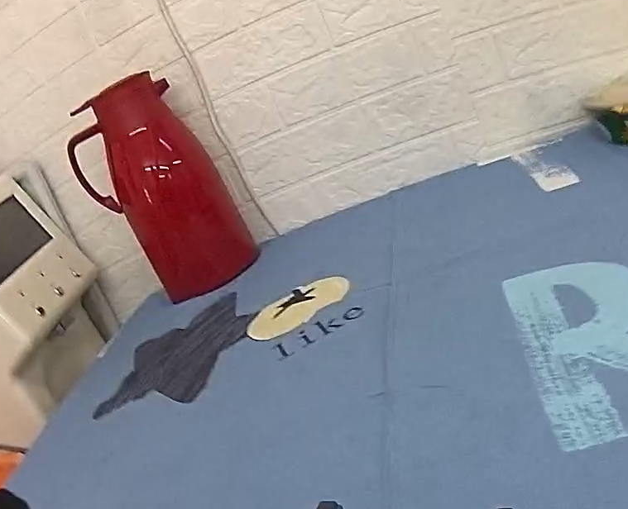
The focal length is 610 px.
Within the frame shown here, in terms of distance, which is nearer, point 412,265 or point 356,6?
point 412,265

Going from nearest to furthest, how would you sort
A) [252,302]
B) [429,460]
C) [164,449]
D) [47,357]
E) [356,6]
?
[429,460] → [164,449] → [252,302] → [356,6] → [47,357]

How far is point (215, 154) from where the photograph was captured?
84.5 centimetres

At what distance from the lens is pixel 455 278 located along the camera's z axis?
49.0 centimetres

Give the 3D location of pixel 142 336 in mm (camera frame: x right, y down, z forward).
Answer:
(-213, 94, 739)

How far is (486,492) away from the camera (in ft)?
0.873

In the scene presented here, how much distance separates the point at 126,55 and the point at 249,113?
0.657 ft

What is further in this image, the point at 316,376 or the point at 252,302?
the point at 252,302

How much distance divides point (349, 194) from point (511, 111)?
0.242m

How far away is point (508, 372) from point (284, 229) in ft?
1.827

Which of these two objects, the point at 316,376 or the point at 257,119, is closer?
the point at 316,376

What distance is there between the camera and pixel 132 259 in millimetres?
923

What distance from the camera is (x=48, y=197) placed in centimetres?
89.1

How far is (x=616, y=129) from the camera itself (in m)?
0.623

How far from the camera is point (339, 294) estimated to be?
0.567 metres

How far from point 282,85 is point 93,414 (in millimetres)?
469

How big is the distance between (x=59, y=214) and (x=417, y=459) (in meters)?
0.765

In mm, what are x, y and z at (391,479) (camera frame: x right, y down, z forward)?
(39, 117, 306)

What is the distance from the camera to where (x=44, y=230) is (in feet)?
2.840

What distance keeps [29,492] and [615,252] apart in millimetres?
539

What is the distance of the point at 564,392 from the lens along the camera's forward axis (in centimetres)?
30.5

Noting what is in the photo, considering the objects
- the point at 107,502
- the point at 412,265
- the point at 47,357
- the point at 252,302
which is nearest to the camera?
the point at 107,502

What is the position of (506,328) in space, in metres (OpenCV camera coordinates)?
(0.126, 0.047, 0.389)
